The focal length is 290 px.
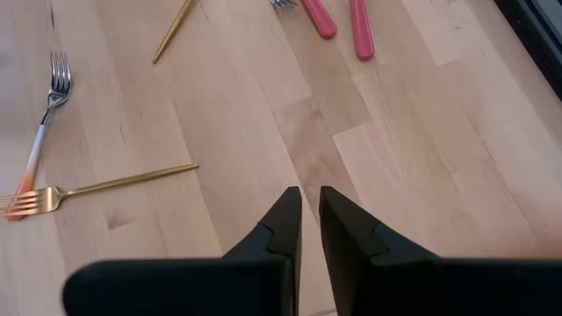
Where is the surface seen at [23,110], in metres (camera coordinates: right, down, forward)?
(-0.271, -0.051, 0.298)

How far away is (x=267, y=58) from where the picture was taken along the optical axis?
1.020ft

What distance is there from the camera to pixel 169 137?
11.45 inches

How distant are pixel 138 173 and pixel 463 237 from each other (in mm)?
320

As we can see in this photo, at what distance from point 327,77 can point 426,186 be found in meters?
0.149

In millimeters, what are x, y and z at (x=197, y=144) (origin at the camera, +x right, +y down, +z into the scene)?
(-84, -14, 289)

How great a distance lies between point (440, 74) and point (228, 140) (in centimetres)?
23.7

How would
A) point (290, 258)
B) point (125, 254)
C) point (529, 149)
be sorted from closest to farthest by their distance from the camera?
point (290, 258) < point (125, 254) < point (529, 149)

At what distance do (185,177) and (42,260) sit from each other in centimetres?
15.1

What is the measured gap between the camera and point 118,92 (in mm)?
302

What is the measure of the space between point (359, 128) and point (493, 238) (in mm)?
163

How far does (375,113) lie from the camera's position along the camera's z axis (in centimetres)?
29.6

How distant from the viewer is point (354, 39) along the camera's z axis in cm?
31.5

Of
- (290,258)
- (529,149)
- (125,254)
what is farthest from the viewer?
(529,149)

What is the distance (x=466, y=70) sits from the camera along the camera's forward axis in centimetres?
30.7

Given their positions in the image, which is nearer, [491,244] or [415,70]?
[491,244]

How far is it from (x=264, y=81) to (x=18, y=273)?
29.8cm

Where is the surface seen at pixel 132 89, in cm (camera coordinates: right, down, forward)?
(-15.8, -7.3, 30.3)

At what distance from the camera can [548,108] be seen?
0.971 ft

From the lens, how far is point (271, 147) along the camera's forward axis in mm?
288

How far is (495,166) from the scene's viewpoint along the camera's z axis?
28.3 cm

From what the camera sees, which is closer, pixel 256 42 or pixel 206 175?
pixel 206 175

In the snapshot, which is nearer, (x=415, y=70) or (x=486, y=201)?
(x=486, y=201)
